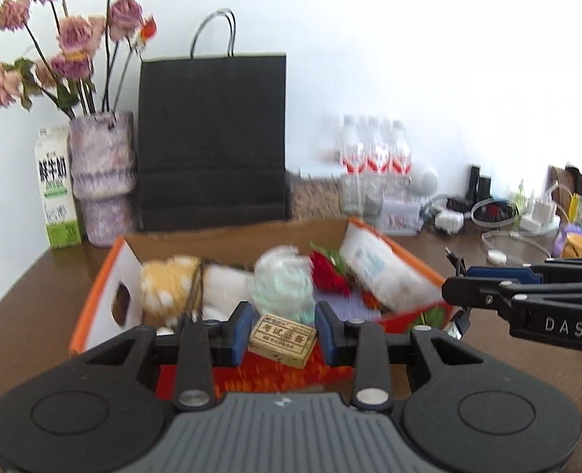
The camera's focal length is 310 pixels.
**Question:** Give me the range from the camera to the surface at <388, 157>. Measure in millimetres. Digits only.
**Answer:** 635

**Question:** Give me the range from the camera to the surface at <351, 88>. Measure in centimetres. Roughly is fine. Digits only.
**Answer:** 61

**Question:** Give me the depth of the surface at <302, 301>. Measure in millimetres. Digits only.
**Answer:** 271

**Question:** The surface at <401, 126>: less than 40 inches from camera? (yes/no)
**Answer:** Yes.

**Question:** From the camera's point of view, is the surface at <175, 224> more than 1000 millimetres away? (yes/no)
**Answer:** No.

